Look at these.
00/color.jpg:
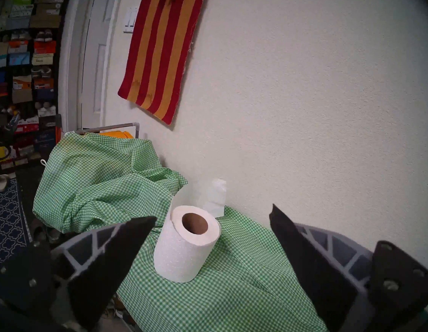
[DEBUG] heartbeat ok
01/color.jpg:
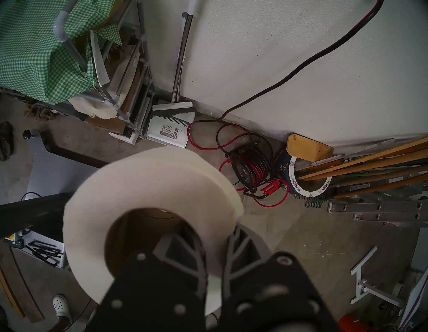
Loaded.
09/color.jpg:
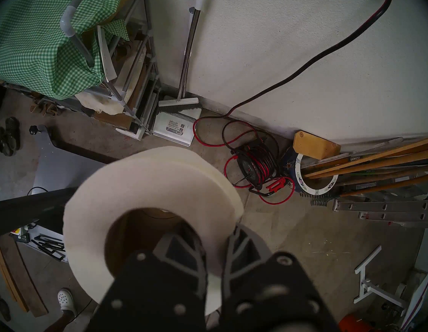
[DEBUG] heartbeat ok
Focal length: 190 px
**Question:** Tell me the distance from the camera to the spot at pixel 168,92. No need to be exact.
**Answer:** The depth is 46 inches.

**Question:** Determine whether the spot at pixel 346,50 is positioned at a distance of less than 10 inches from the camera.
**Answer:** Nope

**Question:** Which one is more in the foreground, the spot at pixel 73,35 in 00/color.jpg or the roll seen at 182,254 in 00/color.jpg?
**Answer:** The roll seen at 182,254 in 00/color.jpg, by the look of it.

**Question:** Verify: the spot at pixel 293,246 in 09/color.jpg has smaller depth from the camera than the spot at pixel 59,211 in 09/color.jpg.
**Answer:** Nope

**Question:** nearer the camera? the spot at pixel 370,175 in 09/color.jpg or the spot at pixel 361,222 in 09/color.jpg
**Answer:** The spot at pixel 370,175 in 09/color.jpg sits closer.

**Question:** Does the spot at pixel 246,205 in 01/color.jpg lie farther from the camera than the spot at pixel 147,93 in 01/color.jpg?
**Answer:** Yep

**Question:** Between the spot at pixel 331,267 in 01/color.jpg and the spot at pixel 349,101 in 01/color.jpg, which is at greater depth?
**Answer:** The spot at pixel 331,267 in 01/color.jpg.

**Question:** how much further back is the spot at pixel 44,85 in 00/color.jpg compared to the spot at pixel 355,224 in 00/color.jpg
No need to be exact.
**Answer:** The gap is 43 inches.

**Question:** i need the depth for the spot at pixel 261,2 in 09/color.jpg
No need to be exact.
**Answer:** About 16 inches.

